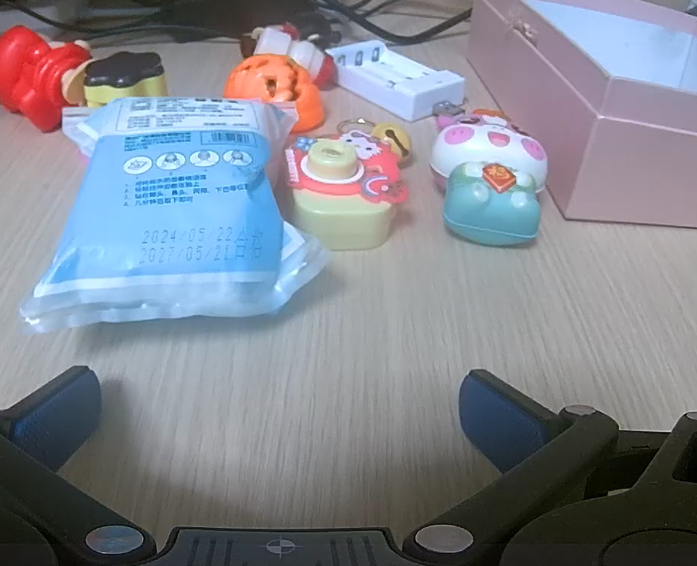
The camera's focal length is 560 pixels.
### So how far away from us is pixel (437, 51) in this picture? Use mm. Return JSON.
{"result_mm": 370}

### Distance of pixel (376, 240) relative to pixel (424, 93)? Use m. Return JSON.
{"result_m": 0.116}

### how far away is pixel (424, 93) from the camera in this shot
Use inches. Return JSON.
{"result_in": 11.1}

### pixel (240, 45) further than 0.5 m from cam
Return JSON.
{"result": false}

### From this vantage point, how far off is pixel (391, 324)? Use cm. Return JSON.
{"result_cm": 18.1}

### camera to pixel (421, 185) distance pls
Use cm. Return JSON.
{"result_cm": 24.1}

